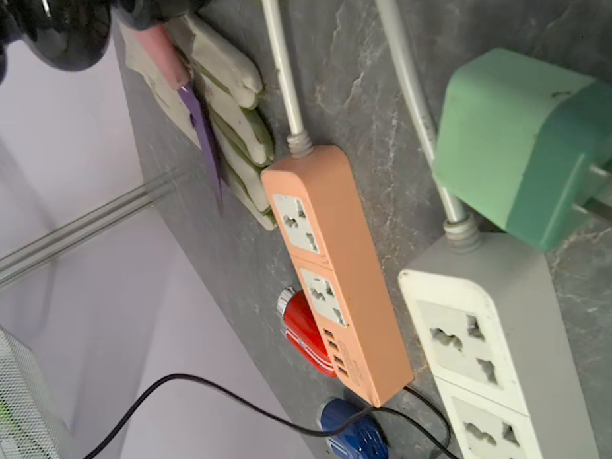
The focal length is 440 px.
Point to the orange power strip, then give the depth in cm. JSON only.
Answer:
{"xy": [334, 275], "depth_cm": 25.0}

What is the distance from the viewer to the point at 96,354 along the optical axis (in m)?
0.732

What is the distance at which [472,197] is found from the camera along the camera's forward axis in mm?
154

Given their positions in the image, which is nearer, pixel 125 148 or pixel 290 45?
pixel 290 45

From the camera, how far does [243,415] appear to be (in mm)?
744

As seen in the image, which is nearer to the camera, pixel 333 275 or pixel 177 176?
pixel 333 275

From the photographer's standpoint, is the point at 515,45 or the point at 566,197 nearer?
the point at 566,197

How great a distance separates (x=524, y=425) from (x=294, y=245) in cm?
14.9

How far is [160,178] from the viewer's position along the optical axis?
65.5 cm

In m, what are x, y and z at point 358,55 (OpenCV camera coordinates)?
(0.022, -0.071, 0.204)

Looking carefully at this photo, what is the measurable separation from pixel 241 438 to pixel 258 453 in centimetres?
3.5

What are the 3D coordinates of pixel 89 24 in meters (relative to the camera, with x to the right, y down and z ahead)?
(-0.113, -0.098, 0.227)

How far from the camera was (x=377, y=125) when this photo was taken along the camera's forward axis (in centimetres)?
21.4

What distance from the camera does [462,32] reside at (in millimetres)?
161

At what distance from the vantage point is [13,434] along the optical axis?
57.5 cm

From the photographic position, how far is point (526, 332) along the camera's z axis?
0.560 feet

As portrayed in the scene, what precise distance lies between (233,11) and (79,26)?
9.0cm

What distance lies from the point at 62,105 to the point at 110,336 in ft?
1.223
